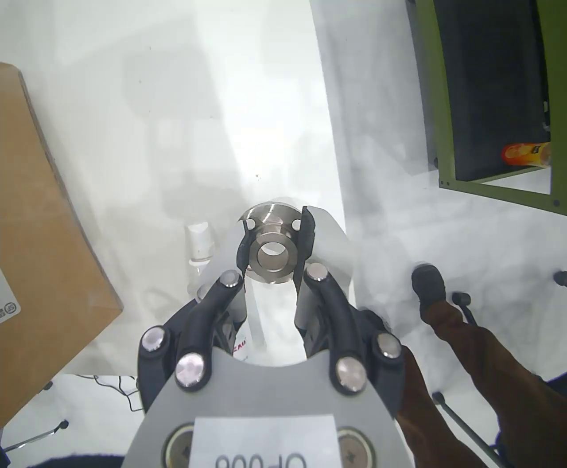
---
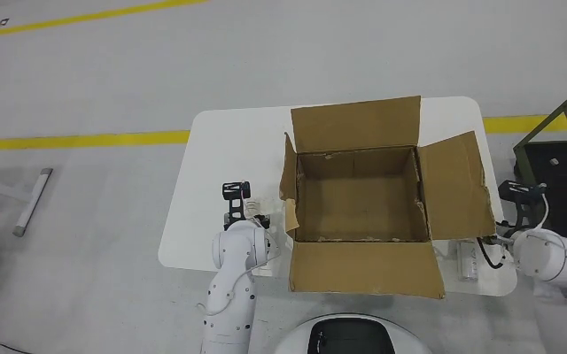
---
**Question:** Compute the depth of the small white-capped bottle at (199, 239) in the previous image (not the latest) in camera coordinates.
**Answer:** I'd estimate 17.7 cm.

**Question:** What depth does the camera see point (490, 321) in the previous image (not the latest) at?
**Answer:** 83.1 cm from the camera.

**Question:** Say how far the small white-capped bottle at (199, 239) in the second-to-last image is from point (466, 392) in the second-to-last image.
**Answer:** Roughly 150.7 cm.

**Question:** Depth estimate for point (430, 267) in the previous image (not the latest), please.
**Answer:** Approximately 77.5 cm.

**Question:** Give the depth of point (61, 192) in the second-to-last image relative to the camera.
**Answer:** About 17.7 cm.

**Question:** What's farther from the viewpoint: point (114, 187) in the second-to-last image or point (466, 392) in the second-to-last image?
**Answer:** My answer is point (466, 392) in the second-to-last image.

